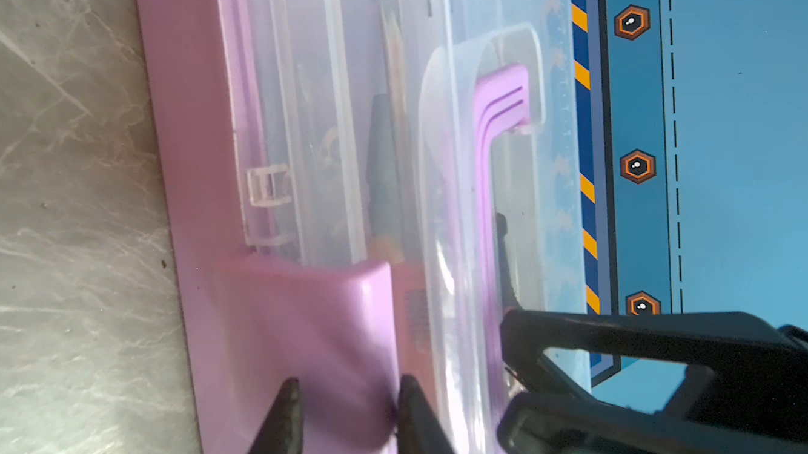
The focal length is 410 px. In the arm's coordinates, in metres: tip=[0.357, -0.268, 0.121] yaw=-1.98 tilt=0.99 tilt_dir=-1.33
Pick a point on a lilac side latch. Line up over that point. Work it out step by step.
Lilac side latch: pixel (318, 315)
Going straight down, the gripper lands at: (348, 403)
Error right in the image ~ -0.005 m
Error up in the image ~ 0.019 m
Image right, in the arm's axes = (cos(yaw), sin(yaw)) = (cos(-1.98), sin(-1.98)) = (-0.398, -0.917)
Image up, in the arm's axes = (-sin(yaw), cos(yaw)) = (0.917, -0.398)
Move = error right * image right + error up * image up = -0.005 * (-0.398, -0.917) + 0.019 * (0.917, -0.398) = (0.019, -0.003) m
New position = tip + move = (0.357, -0.268) + (0.019, -0.003) = (0.376, -0.271) m
Length of the move = sqrt(0.019**2 + (-0.003)**2) = 0.019 m
Lined up before the move (within 0.02 m)? 0.019 < 0.02, so yes
